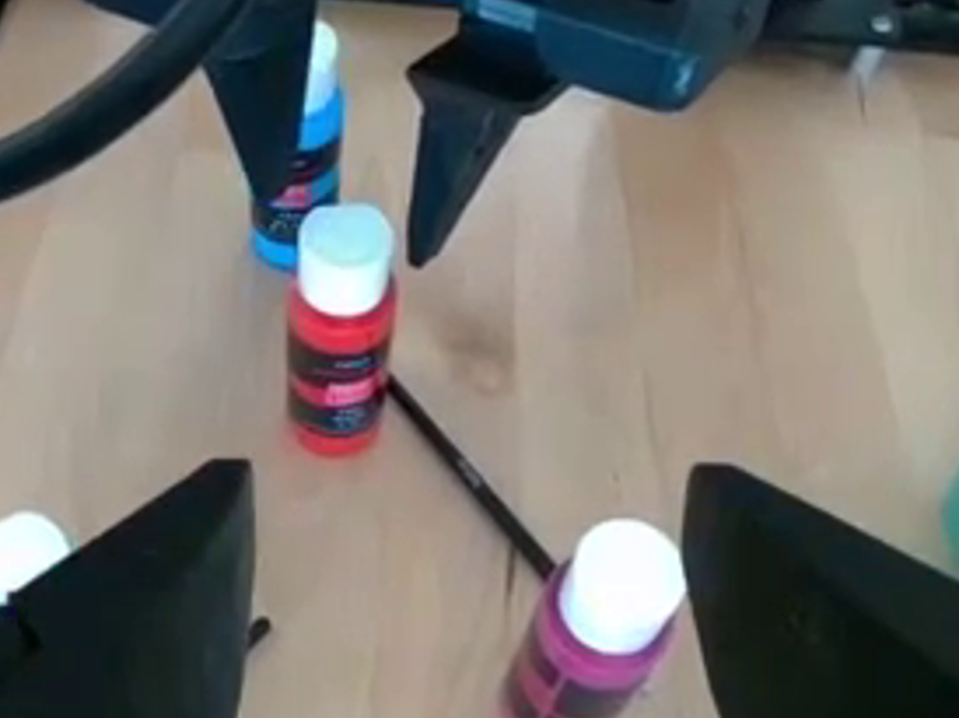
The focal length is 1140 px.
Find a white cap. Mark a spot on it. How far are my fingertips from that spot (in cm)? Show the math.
Where the fingertips would meet: at (485, 511), depth ≈ 10.9 cm
White cap: at (628, 569), depth ≈ 26.8 cm
Forward = object depth - fingertip depth = 26.8 - 10.9 = 15.9 cm
Right of the fingertips ≈ 4.9 cm
Down from the fingertips ≈ 4.1 cm
Straight-line distance = sqrt(forward^2 + right^2 + down^2) = sqrt(15.9^2 + 4.9^2 + 4.1^2) = 17.1 cm
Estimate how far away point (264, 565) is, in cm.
37.0
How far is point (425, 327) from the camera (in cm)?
43.1
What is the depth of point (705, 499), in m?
0.103
